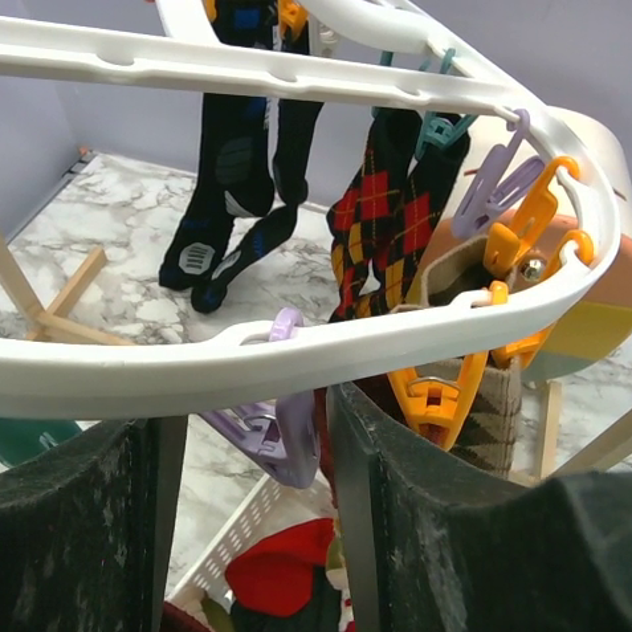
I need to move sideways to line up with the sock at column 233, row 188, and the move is 3.6cm to the left.
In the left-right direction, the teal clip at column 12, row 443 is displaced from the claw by 5.1cm to the left.
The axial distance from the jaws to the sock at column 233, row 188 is 39.5cm.
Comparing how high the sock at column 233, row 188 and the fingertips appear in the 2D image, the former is higher.
